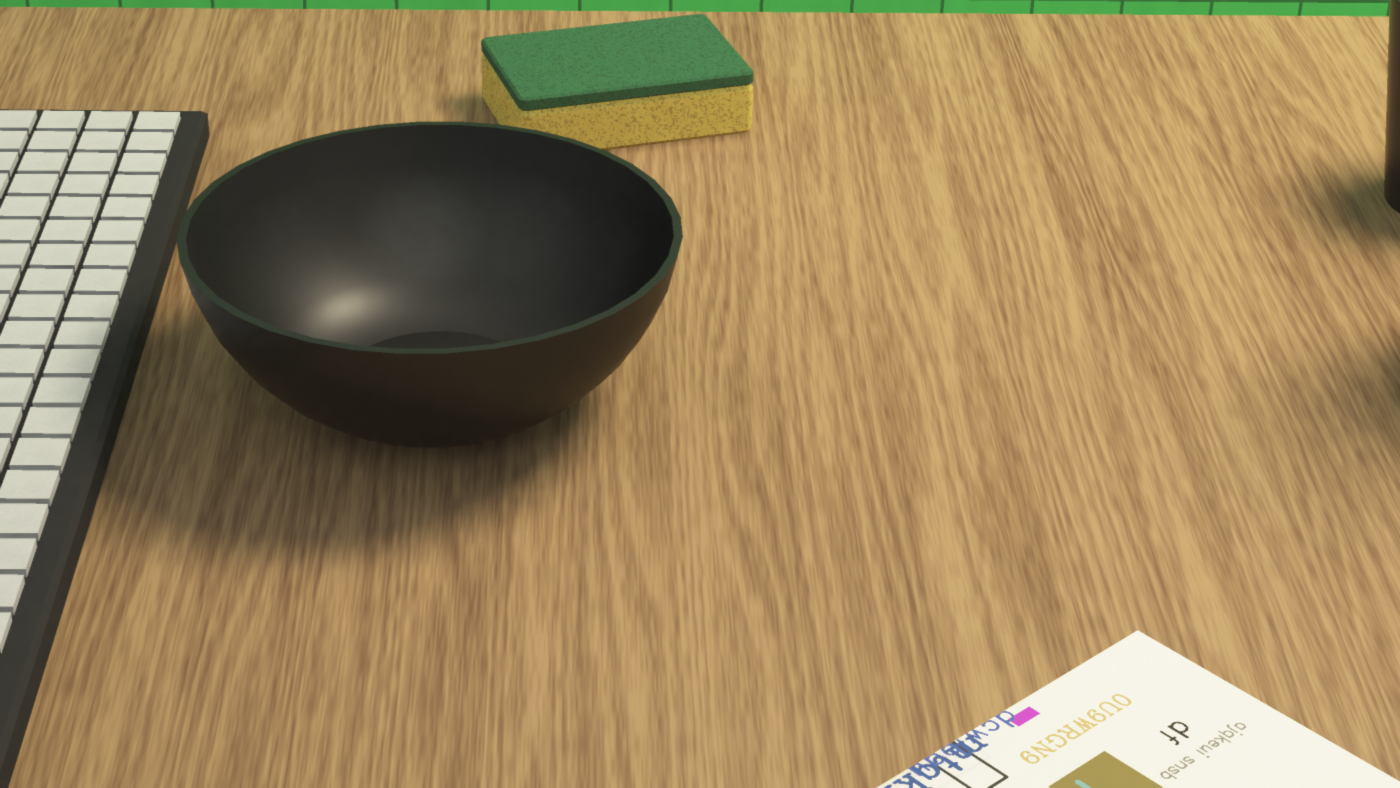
**Question:** How far into the scene is the bowl seen at column 431, row 275, counting from the camera? Reply in plain English.
**Answer:** I'd say 94.1 cm.

**Question:** Let me know the depth of the spot at column 1206, row 509. Reply in plain English.
**Answer:** That's 84.8 cm.

**Question:** Estimate depth: the sponge seen at column 620, row 82. Reply in plain English.
**Answer:** Roughly 105.7 cm.

**Question:** More than 40 cm between the camera and the spot at column 1178, row 284?
**Answer:** Yep

**Question:** Measure the straight-line distance from the sponge seen at column 620, row 82 to the spot at column 83, row 239. Reply in plain English.
**Answer:** That's roughly 22.9 cm.

**Question:** Quick sanity check: the spot at column 83, row 239 more than 40 cm out from the camera?
**Answer:** Yep

**Question:** In terms of distance to the camera, which is greater: the spot at column 929, row 94 or the spot at column 448, row 282? Reply in plain English.
**Answer:** The farther one is the spot at column 929, row 94.

**Question:** Estimate depth: the spot at column 409, row 299. Reply in plain English.
**Answer:** Roughly 93.6 cm.

